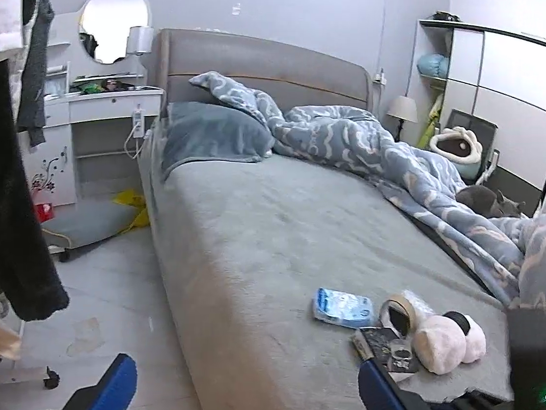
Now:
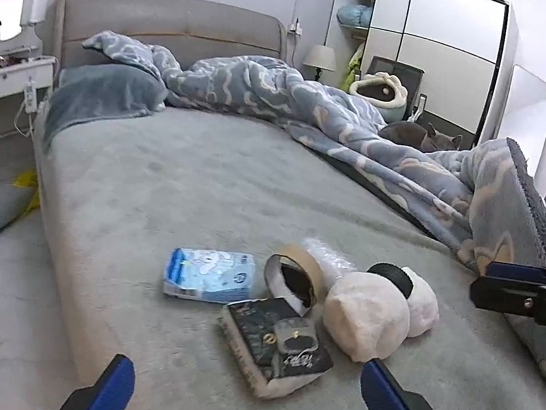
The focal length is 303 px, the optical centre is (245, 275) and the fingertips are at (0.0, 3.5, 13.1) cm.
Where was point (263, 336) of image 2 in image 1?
[381, 348]
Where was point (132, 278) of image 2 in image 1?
[287, 305]
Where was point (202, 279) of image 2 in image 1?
[340, 311]
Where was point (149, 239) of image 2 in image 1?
[294, 278]
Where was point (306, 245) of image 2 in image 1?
[404, 295]
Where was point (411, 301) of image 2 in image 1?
[468, 337]
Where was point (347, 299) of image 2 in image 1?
[430, 331]
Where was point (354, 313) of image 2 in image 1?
[434, 340]
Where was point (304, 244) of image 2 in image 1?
[403, 294]
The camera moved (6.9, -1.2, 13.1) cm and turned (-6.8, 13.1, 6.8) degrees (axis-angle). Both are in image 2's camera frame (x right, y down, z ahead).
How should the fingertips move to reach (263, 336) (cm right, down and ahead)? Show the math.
Same point in image 1: (381, 348)
Lens distortion: too large to triangulate
Estimated depth ≈ 19.3 cm
Right of the camera = (x - centre x) × depth / focal length = (263 - 245) × 19.3 / 303 = 1.1 cm
Down from the camera = (y - centre y) × depth / focal length = (336 - 275) × 19.3 / 303 = 3.9 cm
From the fingertips = (right, down, depth) - fingertips = (1.1, 3.9, 19.3) - (0.0, 3.5, 13.1) = (1.1, 0.4, 6.2) cm
Would the fingertips close on that exact spot? no
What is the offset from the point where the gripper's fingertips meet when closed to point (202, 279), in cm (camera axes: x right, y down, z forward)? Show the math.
Same point in image 1: (340, 311)
Lens distortion: too large to triangulate
Estimated depth ≈ 24.4 cm
Right of the camera = (x - centre x) × depth / focal length = (202 - 245) × 24.4 / 303 = -3.5 cm
Down from the camera = (y - centre y) × depth / focal length = (279 - 275) × 24.4 / 303 = 0.3 cm
From the fingertips = (right, down, depth) - fingertips = (-3.5, 0.3, 24.4) - (0.0, 3.5, 13.1) = (-3.5, -3.2, 11.3) cm
Would the fingertips close on that exact spot? no
